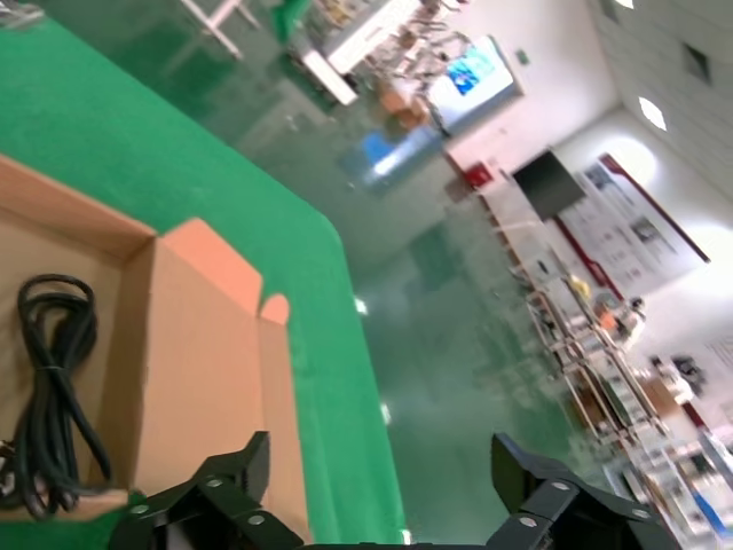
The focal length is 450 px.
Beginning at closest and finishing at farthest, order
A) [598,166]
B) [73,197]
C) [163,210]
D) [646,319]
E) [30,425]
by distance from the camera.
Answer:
1. [30,425]
2. [73,197]
3. [163,210]
4. [646,319]
5. [598,166]

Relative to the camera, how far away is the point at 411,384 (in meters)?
2.438

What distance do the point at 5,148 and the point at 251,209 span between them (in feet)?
1.030

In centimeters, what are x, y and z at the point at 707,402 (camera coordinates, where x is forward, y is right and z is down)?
(381.1, 290.8, 107.9)

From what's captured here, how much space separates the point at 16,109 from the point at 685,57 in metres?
5.281

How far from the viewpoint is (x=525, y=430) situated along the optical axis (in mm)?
3194

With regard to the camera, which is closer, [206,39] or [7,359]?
[7,359]

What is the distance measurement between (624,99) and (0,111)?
6.459 meters

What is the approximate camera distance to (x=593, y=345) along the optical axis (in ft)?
14.633

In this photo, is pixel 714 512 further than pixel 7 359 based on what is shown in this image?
Yes

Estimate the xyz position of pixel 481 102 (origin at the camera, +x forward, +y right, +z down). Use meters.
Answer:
(5.653, 1.426, -2.209)

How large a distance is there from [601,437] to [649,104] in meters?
3.702

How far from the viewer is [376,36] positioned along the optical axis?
3.577 m

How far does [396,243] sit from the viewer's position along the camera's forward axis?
11.204ft

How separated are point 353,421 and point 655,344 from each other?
4590 millimetres

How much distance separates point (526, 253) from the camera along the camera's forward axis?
5444 mm

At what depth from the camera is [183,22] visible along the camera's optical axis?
9.215ft

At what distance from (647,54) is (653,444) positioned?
3.872 meters

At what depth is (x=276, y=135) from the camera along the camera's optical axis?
2924mm

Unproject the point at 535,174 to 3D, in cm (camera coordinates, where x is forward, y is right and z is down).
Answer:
(571.1, 212.6, -130.8)

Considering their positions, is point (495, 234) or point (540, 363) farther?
point (495, 234)

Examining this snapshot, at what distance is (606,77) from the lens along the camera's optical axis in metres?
5.462

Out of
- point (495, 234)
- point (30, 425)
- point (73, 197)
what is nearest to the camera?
point (30, 425)
